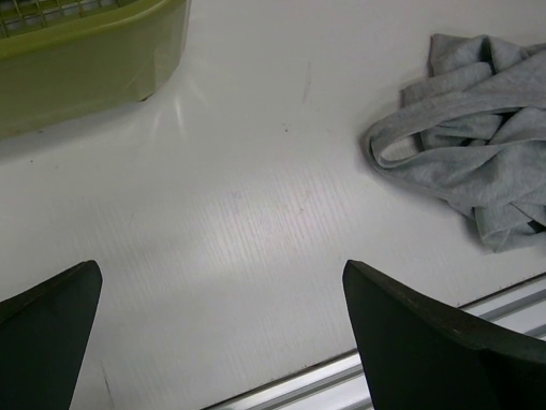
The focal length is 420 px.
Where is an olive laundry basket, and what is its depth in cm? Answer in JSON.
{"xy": [90, 42], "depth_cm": 20.4}
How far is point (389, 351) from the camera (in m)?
0.109
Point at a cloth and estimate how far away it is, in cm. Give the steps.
Location: (488, 114)
Endpoints: (466, 39), (466, 214)
Apparent span = 214 − 39 = 175 px
True span ≈ 15.6 cm
Distance = focal length × true span ÷ apparent span = 420 × 15.6 ÷ 175 = 37.4 cm
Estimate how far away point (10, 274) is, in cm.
34.1
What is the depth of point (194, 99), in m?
0.370
